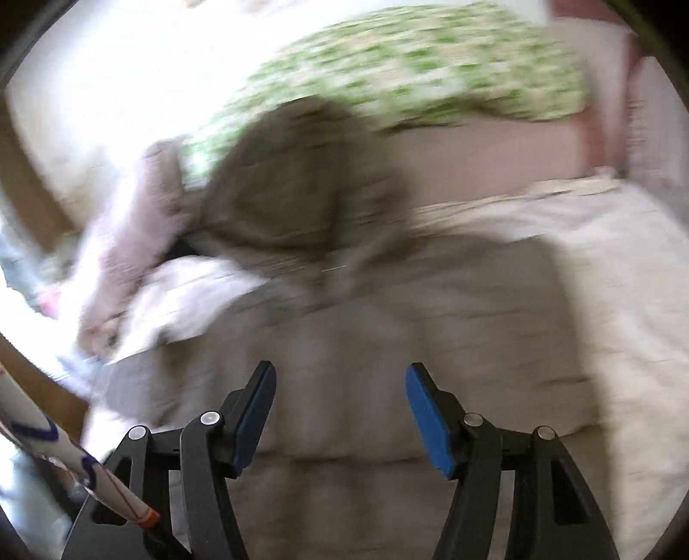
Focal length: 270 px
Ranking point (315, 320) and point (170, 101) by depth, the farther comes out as point (170, 101).
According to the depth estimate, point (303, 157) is 26.2 cm from the camera.
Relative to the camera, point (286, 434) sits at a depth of 21.2 cm.
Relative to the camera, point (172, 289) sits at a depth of 56.2 cm.
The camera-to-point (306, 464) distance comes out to 20.1 cm.
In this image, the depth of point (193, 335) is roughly 43.9 cm.
